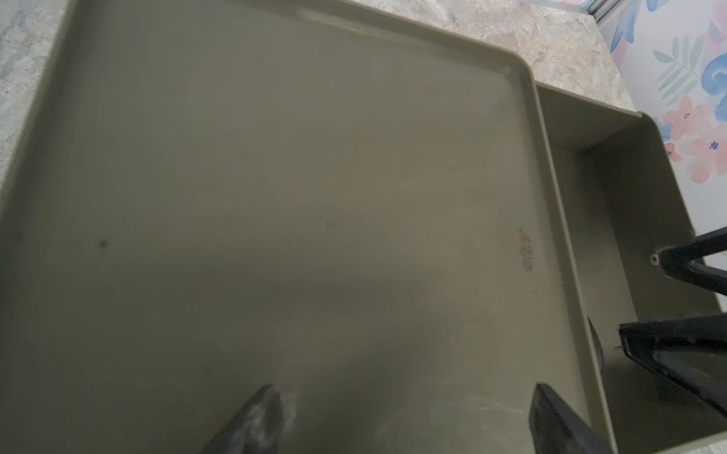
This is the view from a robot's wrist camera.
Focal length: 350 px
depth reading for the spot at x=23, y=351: 10.2 centimetres
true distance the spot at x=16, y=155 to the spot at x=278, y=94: 7.6 centimetres
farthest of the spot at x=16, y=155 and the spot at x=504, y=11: The spot at x=504, y=11
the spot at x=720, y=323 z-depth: 12.3 centimetres
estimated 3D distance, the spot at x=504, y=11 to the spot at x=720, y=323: 55.8 centimetres
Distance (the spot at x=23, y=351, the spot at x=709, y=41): 82.7 centimetres
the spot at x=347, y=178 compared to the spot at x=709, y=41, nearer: The spot at x=347, y=178
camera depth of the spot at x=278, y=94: 14.0 centimetres
